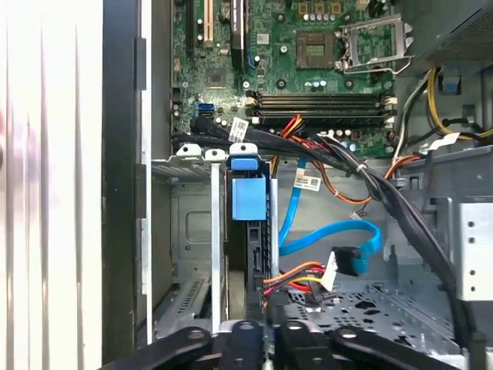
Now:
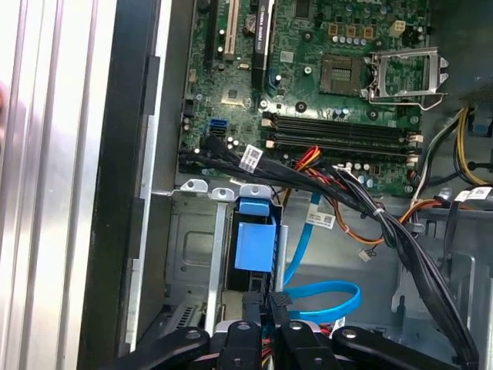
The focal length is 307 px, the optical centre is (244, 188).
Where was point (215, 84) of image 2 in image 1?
[199, 71]
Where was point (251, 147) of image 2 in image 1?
[237, 120]
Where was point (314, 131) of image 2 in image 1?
[296, 105]
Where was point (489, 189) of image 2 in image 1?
[458, 134]
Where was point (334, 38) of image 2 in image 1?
[305, 17]
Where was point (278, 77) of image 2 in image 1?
[257, 58]
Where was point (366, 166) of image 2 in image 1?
[347, 132]
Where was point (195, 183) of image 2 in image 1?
[189, 147]
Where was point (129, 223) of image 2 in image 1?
[134, 186]
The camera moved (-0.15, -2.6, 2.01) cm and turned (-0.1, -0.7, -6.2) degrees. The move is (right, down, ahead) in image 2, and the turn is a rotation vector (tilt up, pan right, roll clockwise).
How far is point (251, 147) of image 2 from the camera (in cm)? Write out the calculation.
Match in image 1: (237, 120)
Lens distortion: small
With the camera's turn undone = (237, 120) rotated by (0.1, 0.7, 6.2) degrees = (248, 119)
Shift in y = 119 − 147 = -28 px
Pixels from centre = 119 − 188 = -69 px
Depth = (focal length × move down − pixels from centre × move ahead) ÷ shift = (307 × (-2.6) − (-69) × 2.01) ÷ (-28) = (-798.2 − (-138.69)) ÷ (-28) = -659.51 ÷ (-28) = 23.6 cm
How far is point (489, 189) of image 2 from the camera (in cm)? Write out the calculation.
Match in image 1: (458, 134)
Lens distortion: small
With the camera's turn undone = (458, 134) rotated by (0.1, 0.7, 6.2) degrees = (468, 157)
Shift in y = 157 − 189 = -32 px
Pixels from centre = 157 − 188 = -31 px
Depth = (focal length × move down − pixels from centre × move ahead) ÷ shift = (307 × (-2.6) − (-31) × 2.01) ÷ (-32) = (-798.2 − (-62.31)) ÷ (-32) = -735.89 ÷ (-32) = 23.0 cm
